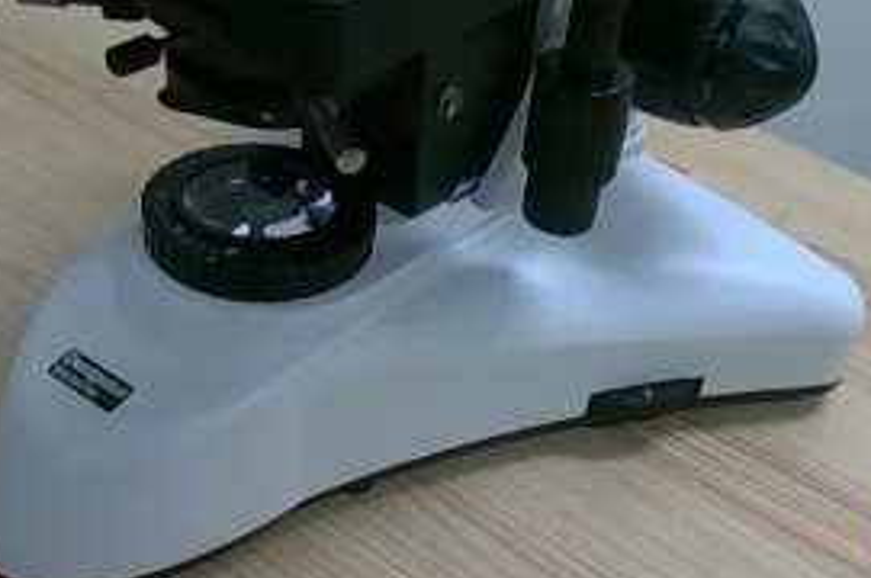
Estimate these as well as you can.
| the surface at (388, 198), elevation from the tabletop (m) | 0.086 |
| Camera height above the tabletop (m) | 0.277 |
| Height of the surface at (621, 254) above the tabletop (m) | 0.056 |
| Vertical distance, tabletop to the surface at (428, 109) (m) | 0.116 |
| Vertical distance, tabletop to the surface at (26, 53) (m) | 0.000 |
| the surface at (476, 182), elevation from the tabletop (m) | 0.081 |
